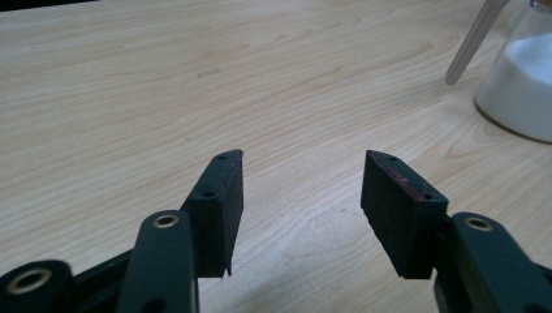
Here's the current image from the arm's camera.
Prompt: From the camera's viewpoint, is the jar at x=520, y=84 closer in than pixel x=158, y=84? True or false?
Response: True

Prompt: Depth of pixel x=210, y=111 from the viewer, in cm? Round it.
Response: 21 cm

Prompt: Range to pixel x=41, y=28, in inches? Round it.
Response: 12 in

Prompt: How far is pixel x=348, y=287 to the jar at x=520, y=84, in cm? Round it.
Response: 19 cm

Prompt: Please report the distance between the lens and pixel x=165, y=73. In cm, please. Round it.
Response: 25 cm

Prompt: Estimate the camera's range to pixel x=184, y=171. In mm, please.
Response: 170 mm

